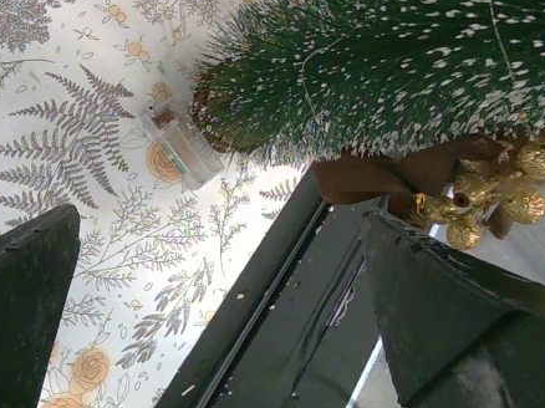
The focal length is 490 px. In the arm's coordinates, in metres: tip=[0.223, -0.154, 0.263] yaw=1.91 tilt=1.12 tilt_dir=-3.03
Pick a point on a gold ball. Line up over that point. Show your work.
Gold ball: at (526, 207)
Going straight down, the gripper lands at: (80, 241)
Gap right in the picture: about 0.117 m
Gap up in the picture: about 0.007 m
Picture right, in the arm's axes = (cos(yaw), sin(yaw)) = (cos(1.91), sin(1.91)) = (-0.333, 0.943)
Picture up, in the arm's axes = (-sin(yaw), cos(yaw)) = (-0.943, -0.333)
Move = gap right * picture right + gap up * picture up = 0.117 * (-0.333, 0.943) + 0.007 * (-0.943, -0.333) = (-0.046, 0.108) m
Goal = tip + move = (0.223, -0.154) + (-0.046, 0.108) = (0.177, -0.046) m
Distance to move = sqrt((-0.046)^2 + 0.108^2) = 0.117 m
Already lined up (within 0.02 m)? 0.117 >= 0.02, so no
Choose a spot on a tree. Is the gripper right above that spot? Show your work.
Tree: at (465, 18)
Going straight down, the gripper lands at: (80, 241)
Gap right in the picture: about 0.057 m
Gap up in the picture: about 0.057 m
Picture right, in the arm's axes = (cos(yaw), sin(yaw)) = (cos(1.91), sin(1.91)) = (-0.333, 0.943)
Picture up, in the arm's axes = (-sin(yaw), cos(yaw)) = (-0.943, -0.333)
Move = gap right * picture right + gap up * picture up = 0.057 * (-0.333, 0.943) + 0.057 * (-0.943, -0.333) = (-0.073, 0.035) m
Goal = tip + move = (0.223, -0.154) + (-0.073, 0.035) = (0.150, -0.119) m
Distance to move = sqrt((-0.073)^2 + 0.035^2) = 0.081 m
Lined up (within 0.02 m)? 0.081 >= 0.02, so no
